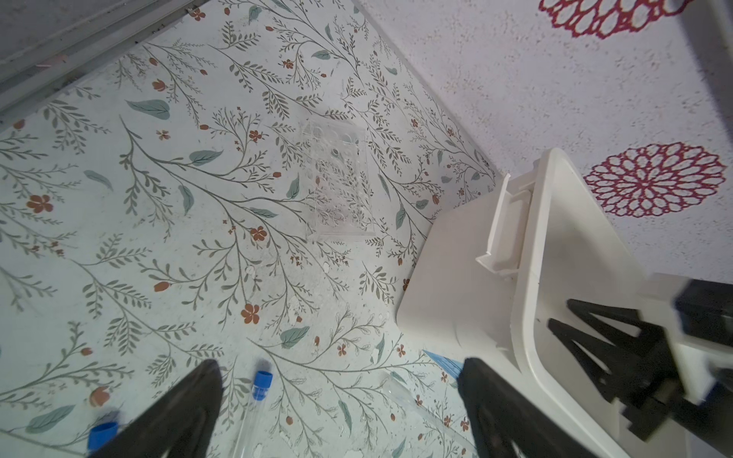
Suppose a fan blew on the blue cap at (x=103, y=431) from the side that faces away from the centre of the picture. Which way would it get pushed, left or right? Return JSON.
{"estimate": "right"}
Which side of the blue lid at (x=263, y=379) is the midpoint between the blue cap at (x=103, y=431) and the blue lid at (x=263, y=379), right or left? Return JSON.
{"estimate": "left"}
